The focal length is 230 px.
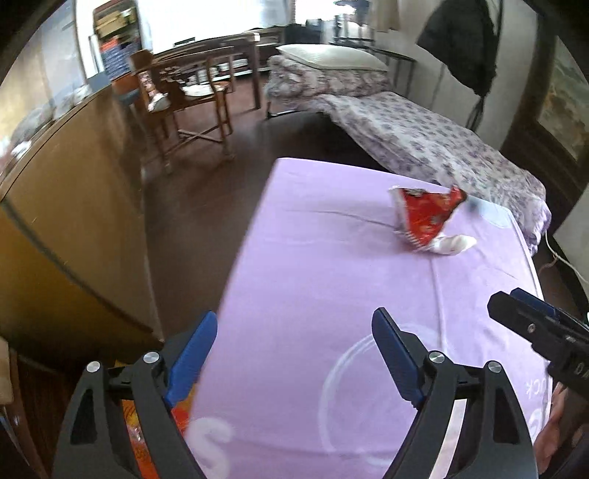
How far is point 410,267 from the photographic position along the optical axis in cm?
23.9

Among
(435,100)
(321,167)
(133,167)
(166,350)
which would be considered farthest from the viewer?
(435,100)

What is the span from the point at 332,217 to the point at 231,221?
29.82 inches

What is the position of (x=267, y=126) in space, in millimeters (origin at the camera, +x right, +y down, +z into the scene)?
(-204, -923, 1494)

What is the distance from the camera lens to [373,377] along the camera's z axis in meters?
0.174

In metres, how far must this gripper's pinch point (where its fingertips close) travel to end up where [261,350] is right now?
0.088

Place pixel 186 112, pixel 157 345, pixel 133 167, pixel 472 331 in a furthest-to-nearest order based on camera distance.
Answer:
1. pixel 186 112
2. pixel 133 167
3. pixel 157 345
4. pixel 472 331

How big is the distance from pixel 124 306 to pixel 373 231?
0.614 meters

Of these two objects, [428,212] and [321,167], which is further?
[321,167]

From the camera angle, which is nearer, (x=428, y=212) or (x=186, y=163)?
(x=428, y=212)

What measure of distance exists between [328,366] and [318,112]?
1210mm

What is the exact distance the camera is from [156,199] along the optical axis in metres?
1.067

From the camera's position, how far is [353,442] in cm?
13.9

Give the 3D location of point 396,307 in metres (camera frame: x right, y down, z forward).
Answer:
(0.104, 0.058, 0.212)

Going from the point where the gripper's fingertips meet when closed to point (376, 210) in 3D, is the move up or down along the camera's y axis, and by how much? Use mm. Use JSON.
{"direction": "up", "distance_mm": 90}

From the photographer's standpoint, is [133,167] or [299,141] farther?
[299,141]

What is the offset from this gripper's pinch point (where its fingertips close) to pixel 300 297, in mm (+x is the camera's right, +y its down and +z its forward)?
(6, 11, 92)

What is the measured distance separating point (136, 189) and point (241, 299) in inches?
43.53

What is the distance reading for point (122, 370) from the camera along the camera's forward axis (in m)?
0.061

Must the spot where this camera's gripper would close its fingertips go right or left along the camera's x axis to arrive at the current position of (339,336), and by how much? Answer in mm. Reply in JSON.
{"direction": "right", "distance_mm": 41}

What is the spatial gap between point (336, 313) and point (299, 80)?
1.251 meters

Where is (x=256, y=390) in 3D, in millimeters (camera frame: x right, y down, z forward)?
(-34, 122, 170)

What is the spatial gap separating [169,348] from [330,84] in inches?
53.98

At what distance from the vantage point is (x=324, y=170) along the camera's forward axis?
1.117ft

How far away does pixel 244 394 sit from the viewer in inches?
6.59

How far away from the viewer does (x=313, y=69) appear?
957mm

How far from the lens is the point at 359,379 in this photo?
0.569 feet
